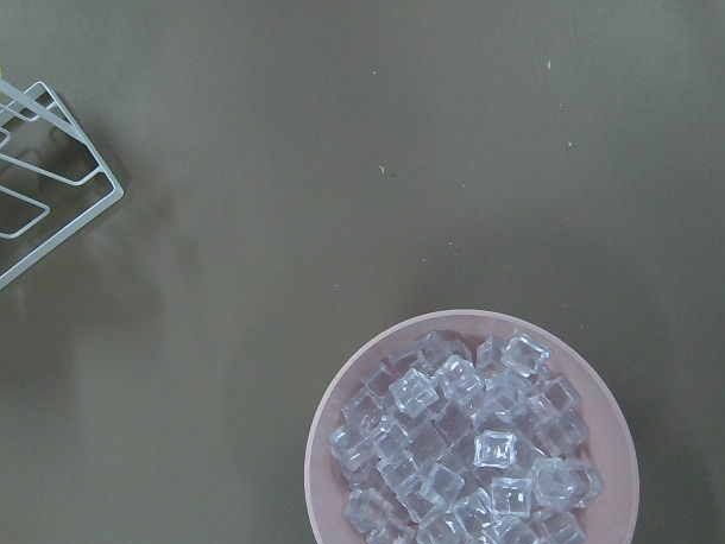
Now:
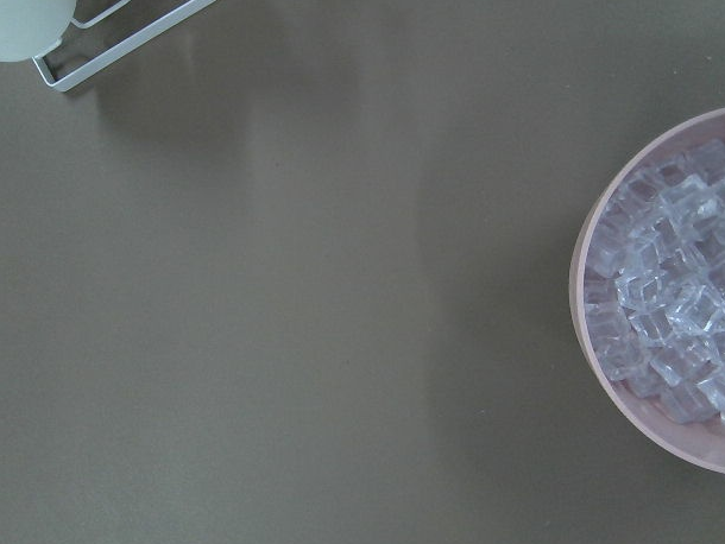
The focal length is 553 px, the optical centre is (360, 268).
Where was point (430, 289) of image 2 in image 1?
[243, 482]
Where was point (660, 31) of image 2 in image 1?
[405, 228]
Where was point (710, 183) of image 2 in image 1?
[432, 372]
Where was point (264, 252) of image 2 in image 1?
[96, 469]
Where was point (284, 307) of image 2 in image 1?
[117, 518]
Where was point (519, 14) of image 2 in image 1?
[288, 233]
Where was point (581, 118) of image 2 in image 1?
[351, 311]
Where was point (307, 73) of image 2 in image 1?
[119, 306]
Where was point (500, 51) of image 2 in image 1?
[276, 265]
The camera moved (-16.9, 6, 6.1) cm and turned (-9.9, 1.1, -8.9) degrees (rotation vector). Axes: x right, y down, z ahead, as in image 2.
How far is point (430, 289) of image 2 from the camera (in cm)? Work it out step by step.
Same point in image 1: (243, 482)
Lens distortion: small
Without the rotation = (243, 482) rotated by (9.9, -1.1, 8.9) degrees = (214, 359)
Disparity in x = 214 − 430 = -216 px
Pixels from centre = 214 − 360 = -146 px
Depth = (focal length × move right − pixels from centre × move ahead) ÷ disparity = (553 × (-16.9) − (-146) × 6.1) ÷ (-216) = (-9345.7 − (-890.6)) ÷ (-216) = -8455.1 ÷ (-216) = 39.1 cm
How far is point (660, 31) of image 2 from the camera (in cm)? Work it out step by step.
Same point in image 1: (405, 228)
Lens distortion: small
Without the rotation = (405, 228) rotated by (9.9, -1.1, 8.9) degrees = (409, 137)
Disparity in x = 409 − 660 = -251 px
Pixels from centre = 409 − 360 = 49 px
Depth = (focal length × move right − pixels from centre × move ahead) ÷ disparity = (553 × (-16.9) − 49 × 6.1) ÷ (-251) = (-9345.7 − 298.9) ÷ (-251) = -9644.6 ÷ (-251) = 38.4 cm
